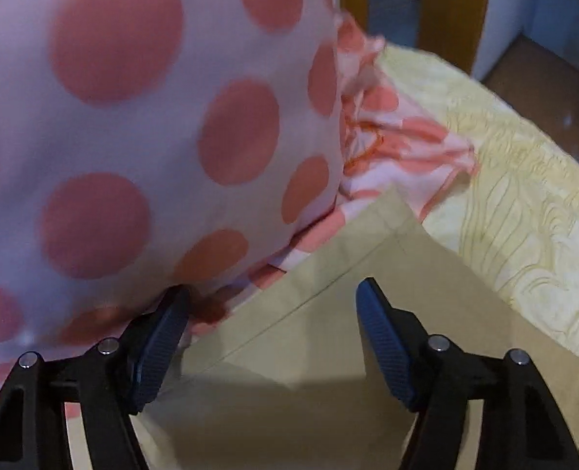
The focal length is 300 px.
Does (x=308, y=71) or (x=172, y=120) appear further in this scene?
(x=308, y=71)

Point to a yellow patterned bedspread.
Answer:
(543, 207)

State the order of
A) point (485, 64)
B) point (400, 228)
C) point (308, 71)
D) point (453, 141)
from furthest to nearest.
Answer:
point (485, 64) → point (453, 141) → point (400, 228) → point (308, 71)

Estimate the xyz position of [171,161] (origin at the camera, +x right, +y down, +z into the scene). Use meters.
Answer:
(-0.028, -0.017, 0.065)

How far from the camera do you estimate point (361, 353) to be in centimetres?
10.8

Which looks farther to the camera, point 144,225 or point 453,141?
point 453,141

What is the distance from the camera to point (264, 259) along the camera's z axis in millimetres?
119

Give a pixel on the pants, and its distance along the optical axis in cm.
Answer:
[324,310], 11.6 cm

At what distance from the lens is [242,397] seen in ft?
0.331

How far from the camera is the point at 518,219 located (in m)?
0.133

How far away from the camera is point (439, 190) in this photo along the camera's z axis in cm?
14.0

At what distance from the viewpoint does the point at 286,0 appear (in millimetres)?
66

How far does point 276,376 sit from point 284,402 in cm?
1.1

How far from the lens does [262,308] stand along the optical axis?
0.116 metres

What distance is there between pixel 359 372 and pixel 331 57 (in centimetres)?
11.8

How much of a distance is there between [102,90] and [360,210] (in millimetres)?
114

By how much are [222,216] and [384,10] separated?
44.13 inches

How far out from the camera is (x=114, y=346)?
2.75 inches

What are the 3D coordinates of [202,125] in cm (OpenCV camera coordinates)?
(-2.1, -2.6, 6.6)
